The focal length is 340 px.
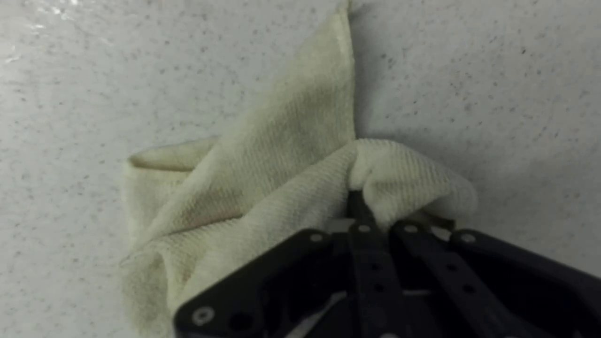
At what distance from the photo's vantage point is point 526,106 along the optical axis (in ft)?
0.585

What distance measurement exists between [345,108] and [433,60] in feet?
0.159

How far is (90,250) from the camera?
16.7 centimetres

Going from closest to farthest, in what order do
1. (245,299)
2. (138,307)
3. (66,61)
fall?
(245,299) → (66,61) → (138,307)

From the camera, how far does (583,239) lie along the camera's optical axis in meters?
0.205

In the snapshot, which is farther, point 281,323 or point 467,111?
point 467,111

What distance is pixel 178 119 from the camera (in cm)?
15.6

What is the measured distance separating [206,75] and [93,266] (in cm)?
10.9

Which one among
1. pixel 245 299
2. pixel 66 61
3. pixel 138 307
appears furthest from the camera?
pixel 138 307

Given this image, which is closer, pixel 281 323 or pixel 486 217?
pixel 281 323

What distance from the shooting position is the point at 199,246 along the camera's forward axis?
170mm

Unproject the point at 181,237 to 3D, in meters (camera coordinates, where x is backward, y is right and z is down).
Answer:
(-0.169, -0.059, 0.033)

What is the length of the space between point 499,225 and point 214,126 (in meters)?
0.165

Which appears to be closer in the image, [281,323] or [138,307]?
[281,323]

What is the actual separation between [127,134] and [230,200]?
55mm

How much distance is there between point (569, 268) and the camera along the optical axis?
103 millimetres

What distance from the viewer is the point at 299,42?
0.511 feet

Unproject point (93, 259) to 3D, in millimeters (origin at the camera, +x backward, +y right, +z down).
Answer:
(-168, -101, 44)

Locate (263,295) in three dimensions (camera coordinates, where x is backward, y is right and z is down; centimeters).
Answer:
(-9.4, -1.0, 3.4)

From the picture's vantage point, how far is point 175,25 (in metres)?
0.146

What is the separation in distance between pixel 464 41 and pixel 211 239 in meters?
0.155

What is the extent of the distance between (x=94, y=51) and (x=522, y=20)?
0.196 meters

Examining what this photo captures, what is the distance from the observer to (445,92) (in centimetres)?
17.1
